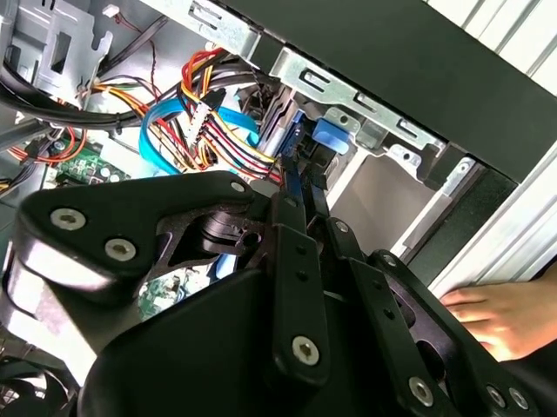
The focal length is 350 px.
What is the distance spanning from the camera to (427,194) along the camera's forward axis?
0.581ft

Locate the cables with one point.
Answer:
[204,122]

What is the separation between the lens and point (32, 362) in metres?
0.344

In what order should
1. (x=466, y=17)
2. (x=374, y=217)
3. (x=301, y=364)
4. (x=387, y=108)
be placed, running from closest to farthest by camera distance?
1. (x=301, y=364)
2. (x=387, y=108)
3. (x=374, y=217)
4. (x=466, y=17)

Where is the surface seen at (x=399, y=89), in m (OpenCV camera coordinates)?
(0.049, -0.047, 0.137)

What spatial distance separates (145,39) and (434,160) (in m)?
0.234

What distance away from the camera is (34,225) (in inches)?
2.52

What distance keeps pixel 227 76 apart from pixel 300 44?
108mm

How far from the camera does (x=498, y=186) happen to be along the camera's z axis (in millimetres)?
156

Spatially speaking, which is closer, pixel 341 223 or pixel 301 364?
pixel 301 364

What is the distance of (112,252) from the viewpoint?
0.220 feet

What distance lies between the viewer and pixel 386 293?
3.61 inches

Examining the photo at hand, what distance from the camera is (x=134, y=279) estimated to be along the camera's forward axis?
0.066 metres

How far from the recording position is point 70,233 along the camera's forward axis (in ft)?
0.217

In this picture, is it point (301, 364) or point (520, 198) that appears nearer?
point (301, 364)

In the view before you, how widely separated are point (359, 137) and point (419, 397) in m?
0.123

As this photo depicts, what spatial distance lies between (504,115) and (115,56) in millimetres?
276

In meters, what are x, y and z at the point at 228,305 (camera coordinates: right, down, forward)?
(-0.011, 0.021, 0.074)
